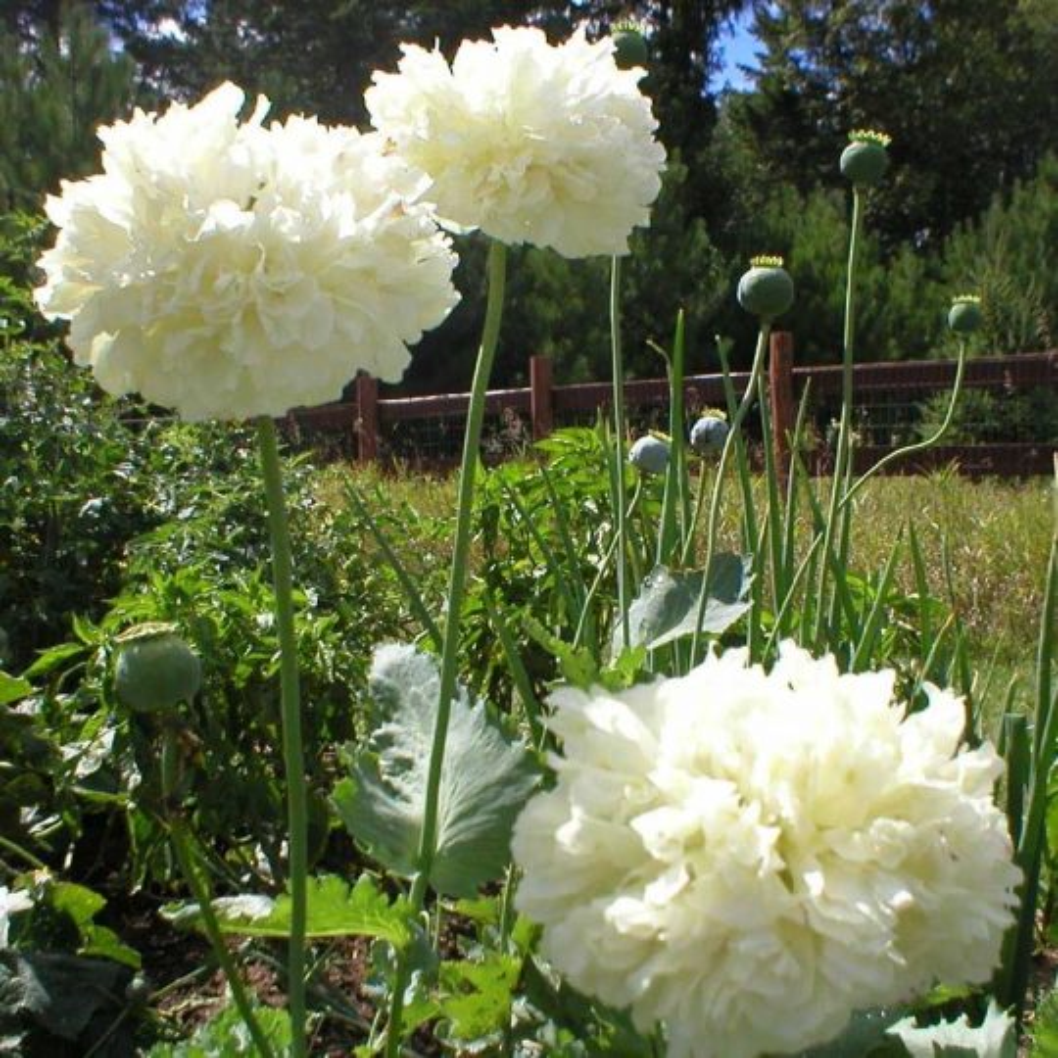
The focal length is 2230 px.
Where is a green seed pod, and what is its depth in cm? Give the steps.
Pixel: (155, 669)
Opposite edges: (136, 625), (171, 708)
Apparent size = sqrt((171 - 136)^2 + (708 - 625)^2) = 90 px
True size ≈ 3.0 cm
Depth = focal length * true size / apparent size = 2230 * 3.0 / 90 = 74.3 cm
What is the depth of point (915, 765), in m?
0.644
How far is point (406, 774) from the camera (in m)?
0.829
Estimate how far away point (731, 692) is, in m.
0.654
